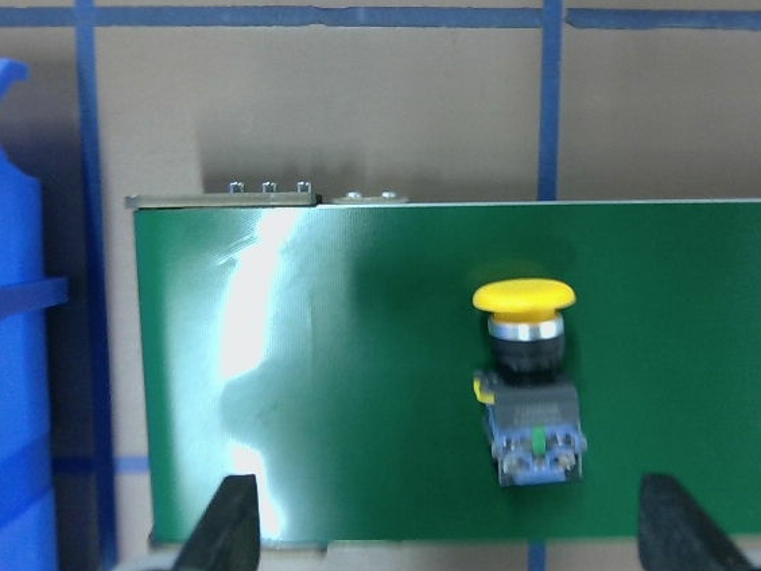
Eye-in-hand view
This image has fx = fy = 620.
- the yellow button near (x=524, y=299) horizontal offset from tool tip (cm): 3.6 right
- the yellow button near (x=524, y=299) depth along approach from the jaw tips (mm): 102
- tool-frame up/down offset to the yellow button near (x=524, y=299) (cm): 3.1 up
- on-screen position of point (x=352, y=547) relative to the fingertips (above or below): below
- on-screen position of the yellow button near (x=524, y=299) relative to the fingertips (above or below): above
